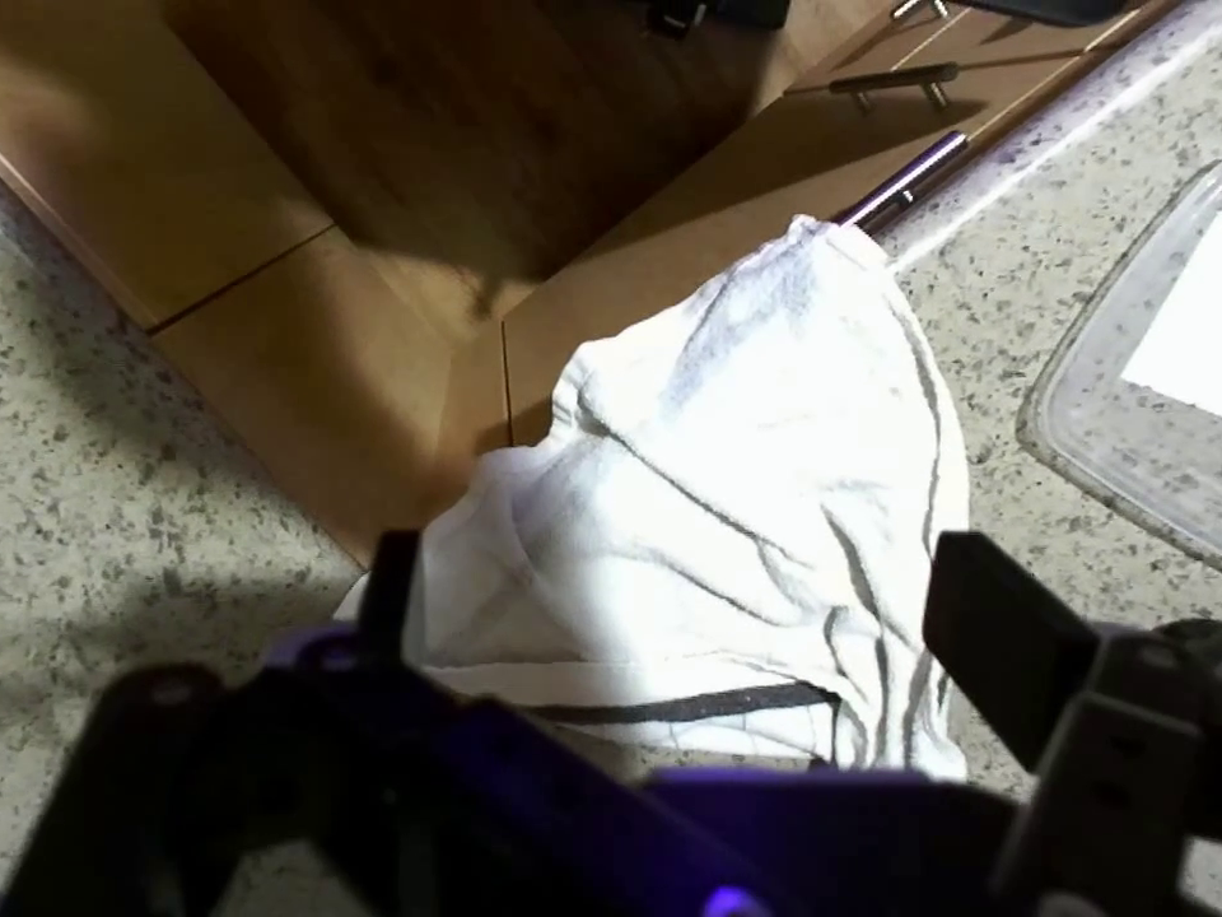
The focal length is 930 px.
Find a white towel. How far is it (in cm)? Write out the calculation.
Location: (675, 562)
Endpoints: (680, 748), (734, 266)
Size in pixels = sqrt((734 - 680)**2 + (748 - 266)**2) = 485 px
Physical size ~ 24.5 cm
Depth = focal length * physical size / size in pixels = 930 * 24.5 / 485 = 47.0 cm
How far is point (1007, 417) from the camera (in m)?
0.44
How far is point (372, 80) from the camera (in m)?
1.23
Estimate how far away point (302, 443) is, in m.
0.51
